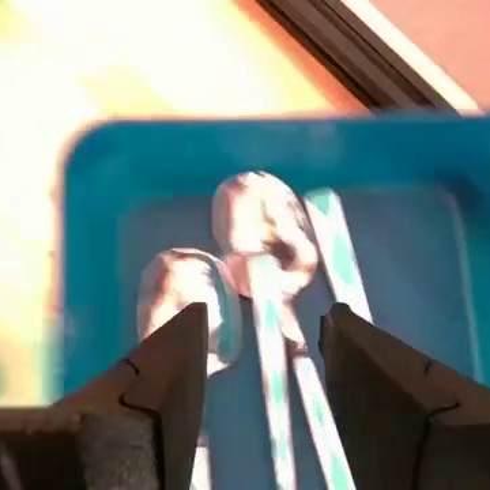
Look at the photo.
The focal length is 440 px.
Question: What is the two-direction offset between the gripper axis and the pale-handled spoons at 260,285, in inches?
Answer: right by 0.3, down by 1.3

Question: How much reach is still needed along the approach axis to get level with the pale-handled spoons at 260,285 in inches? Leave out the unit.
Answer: 3.7

